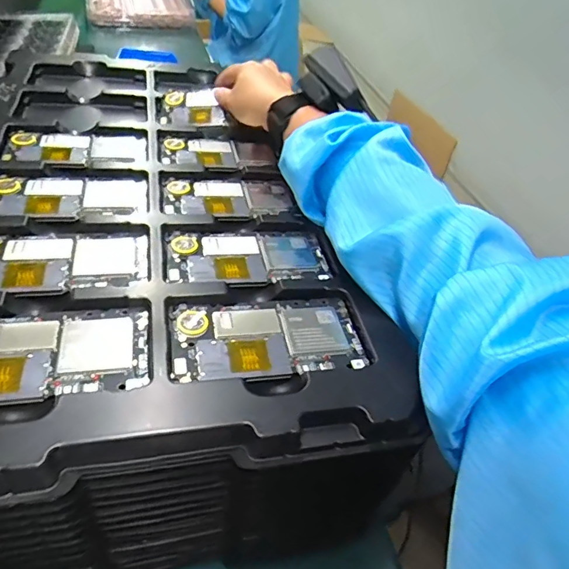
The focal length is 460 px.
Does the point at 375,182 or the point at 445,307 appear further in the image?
the point at 375,182

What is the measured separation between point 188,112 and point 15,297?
1.015 feet

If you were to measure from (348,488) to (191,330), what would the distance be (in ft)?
0.718

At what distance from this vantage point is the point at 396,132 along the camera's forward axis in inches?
14.07

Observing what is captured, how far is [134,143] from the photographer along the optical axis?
1.512 feet

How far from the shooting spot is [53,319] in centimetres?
29.3

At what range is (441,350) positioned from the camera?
258 millimetres

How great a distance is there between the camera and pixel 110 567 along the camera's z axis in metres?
0.341

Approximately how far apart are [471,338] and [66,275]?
0.864 ft

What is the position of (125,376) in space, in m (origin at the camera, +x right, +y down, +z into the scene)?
(-0.094, 0.054, 0.273)

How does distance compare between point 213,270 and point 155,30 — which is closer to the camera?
point 213,270

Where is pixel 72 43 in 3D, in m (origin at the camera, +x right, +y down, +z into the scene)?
(-0.492, -0.558, 1.074)

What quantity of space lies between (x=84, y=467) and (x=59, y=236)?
0.600 ft

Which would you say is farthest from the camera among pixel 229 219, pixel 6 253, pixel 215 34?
pixel 215 34

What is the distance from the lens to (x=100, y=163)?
43.0 cm

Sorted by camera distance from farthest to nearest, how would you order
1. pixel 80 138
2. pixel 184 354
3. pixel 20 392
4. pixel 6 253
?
pixel 80 138 > pixel 6 253 > pixel 184 354 > pixel 20 392

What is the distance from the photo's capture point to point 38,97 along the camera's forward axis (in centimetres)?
51.5

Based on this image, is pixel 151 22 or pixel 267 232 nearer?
pixel 267 232

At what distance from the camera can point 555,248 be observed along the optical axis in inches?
66.22

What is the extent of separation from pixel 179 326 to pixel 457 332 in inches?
6.76

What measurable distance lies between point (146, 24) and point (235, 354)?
1.397 metres

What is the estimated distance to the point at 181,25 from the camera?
1.382 meters

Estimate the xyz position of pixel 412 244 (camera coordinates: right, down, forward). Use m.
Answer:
(0.084, -0.026, 0.303)
